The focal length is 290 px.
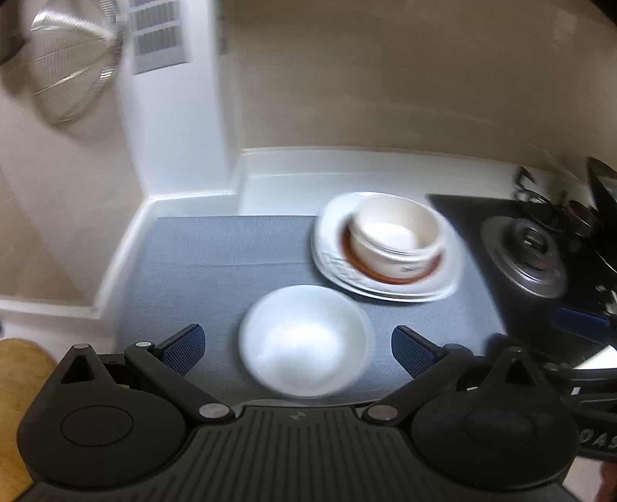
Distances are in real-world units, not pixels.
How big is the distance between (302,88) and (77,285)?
0.48 meters

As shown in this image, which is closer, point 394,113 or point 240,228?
point 240,228

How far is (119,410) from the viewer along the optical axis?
51mm

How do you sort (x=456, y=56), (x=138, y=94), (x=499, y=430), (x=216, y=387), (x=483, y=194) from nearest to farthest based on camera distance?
(x=499, y=430), (x=216, y=387), (x=138, y=94), (x=456, y=56), (x=483, y=194)

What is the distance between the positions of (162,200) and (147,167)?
64mm

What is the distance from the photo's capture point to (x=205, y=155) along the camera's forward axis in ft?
1.32

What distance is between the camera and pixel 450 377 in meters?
0.07

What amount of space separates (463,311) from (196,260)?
374mm

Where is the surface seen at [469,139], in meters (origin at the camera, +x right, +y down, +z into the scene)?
(0.382, -0.266, 0.533)

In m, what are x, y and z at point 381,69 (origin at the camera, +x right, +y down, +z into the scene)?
(0.148, -0.345, 0.435)

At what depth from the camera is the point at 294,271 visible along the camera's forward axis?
38.0 cm

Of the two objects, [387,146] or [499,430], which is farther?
[387,146]

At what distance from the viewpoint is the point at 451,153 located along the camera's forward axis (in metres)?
0.56

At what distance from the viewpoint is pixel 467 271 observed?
0.38 m

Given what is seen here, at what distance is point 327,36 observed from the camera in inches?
15.37

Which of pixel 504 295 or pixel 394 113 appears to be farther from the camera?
pixel 394 113

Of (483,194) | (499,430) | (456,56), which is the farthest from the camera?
(483,194)

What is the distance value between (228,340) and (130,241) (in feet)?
0.68

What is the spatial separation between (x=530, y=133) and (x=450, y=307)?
0.56m

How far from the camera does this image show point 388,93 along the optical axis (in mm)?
470

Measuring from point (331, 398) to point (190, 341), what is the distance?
0.20 m

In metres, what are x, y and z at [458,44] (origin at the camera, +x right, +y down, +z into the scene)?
(0.304, -0.410, 0.379)

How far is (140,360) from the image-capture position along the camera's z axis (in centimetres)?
8.0
